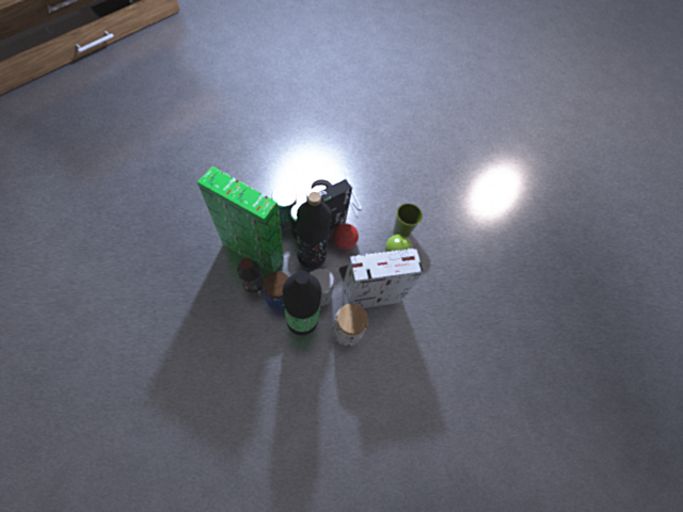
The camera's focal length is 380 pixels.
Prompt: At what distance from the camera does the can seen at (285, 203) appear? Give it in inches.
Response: 43.2

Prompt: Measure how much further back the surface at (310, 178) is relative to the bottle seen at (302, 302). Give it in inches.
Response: 16.6

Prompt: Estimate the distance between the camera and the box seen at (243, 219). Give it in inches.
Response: 35.3

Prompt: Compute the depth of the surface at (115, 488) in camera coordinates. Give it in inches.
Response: 33.7

